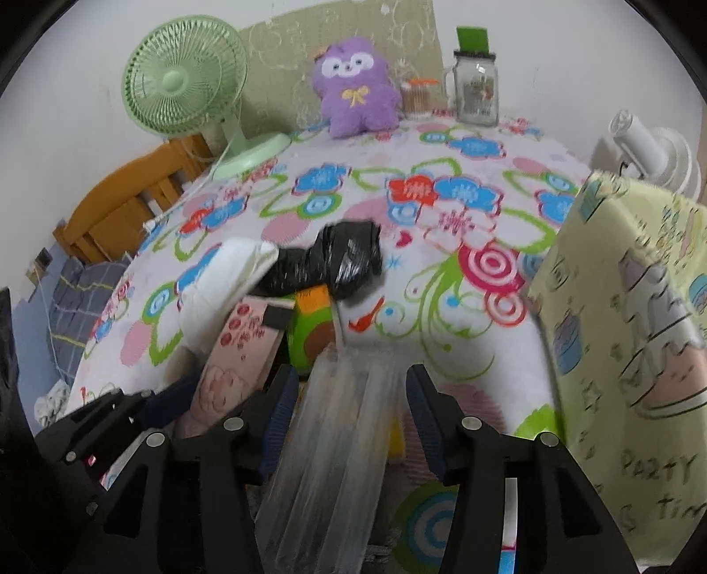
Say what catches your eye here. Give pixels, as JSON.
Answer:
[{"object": "clear plastic bag", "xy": [327, 442]}]

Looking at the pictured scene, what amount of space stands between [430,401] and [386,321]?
8.7cm

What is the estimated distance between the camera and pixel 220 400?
0.125 m

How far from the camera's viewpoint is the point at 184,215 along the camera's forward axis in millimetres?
360

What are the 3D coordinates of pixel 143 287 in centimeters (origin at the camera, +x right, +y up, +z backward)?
(-26.0, 1.9, -26.8)

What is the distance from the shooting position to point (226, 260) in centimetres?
17.7

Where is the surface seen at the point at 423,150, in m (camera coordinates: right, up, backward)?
(0.095, 0.202, -0.313)

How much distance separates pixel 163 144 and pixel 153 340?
1.889ft

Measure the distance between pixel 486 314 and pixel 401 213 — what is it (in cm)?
12.3

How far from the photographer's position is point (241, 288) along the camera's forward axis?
165 millimetres

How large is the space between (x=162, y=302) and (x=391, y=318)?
0.775 ft

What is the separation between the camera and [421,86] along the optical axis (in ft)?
1.141

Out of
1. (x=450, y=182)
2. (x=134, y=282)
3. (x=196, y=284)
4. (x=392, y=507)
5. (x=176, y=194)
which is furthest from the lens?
(x=176, y=194)

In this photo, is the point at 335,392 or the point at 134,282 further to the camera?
the point at 134,282

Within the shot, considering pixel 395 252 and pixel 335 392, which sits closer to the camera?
pixel 335 392

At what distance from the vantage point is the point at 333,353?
13.7cm

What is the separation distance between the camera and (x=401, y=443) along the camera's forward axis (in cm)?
11.2

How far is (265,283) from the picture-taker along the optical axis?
180mm
